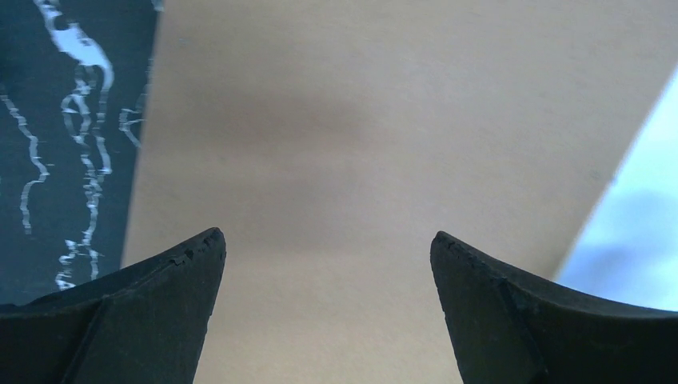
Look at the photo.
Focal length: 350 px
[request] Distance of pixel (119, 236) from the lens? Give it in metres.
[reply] 0.217 metres
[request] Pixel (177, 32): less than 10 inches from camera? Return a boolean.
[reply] True
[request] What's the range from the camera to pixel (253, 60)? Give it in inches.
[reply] 7.6 inches
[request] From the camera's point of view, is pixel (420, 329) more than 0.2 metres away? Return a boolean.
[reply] True
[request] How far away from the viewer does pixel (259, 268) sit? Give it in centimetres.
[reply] 24.0 centimetres
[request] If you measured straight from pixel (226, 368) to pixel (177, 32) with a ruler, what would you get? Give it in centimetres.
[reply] 23.6 centimetres
